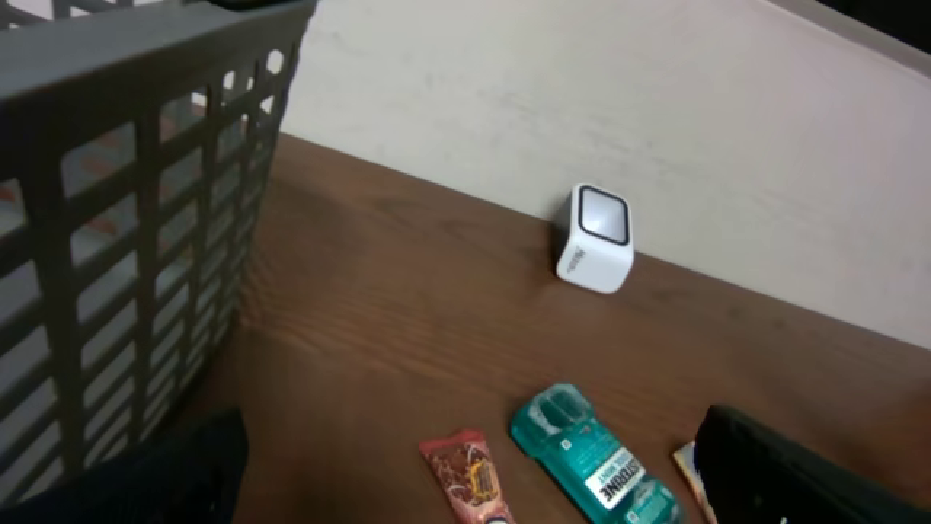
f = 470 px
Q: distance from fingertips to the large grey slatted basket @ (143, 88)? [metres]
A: 0.117 metres
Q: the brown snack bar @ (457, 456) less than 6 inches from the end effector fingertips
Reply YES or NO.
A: NO
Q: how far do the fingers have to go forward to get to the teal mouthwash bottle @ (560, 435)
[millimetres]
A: 197 millimetres
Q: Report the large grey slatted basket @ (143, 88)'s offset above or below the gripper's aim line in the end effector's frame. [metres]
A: 0.060 metres up
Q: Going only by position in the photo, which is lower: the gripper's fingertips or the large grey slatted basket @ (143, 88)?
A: The gripper's fingertips
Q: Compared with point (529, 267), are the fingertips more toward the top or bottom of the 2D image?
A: Bottom
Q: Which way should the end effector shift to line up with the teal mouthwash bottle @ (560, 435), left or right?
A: Right
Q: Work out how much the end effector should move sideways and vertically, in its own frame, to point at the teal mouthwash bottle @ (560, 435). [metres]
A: 0.071 metres right; 0.207 metres down
